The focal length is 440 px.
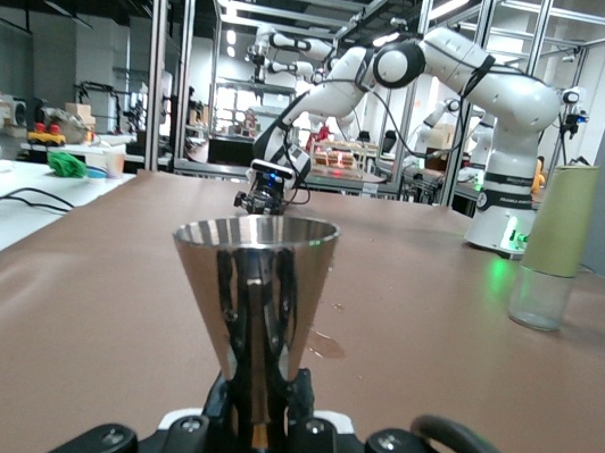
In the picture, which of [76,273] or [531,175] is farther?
[531,175]

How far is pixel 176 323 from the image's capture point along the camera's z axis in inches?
19.64

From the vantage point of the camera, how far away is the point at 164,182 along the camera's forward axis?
1458mm

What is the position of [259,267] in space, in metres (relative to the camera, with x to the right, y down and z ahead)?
(-0.010, 0.010, 0.108)

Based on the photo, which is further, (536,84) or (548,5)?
(548,5)

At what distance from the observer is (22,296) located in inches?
19.90

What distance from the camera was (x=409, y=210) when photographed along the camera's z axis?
1.553 m

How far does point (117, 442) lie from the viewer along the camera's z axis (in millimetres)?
106

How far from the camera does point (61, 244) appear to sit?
712 mm

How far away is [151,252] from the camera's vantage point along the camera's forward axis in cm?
73.6

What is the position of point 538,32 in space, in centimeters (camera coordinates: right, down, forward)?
(122.5, -100.9, 233.9)

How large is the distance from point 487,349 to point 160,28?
4.764 feet

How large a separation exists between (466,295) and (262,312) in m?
0.697

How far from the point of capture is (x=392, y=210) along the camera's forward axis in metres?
1.505

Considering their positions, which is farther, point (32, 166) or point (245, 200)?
point (32, 166)

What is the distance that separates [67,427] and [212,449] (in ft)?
0.876

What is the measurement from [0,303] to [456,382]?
1.665 feet

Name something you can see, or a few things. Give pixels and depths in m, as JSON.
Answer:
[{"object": "bottle", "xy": [552, 248], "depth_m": 0.616}, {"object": "metal cup", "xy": [255, 318], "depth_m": 0.112}]
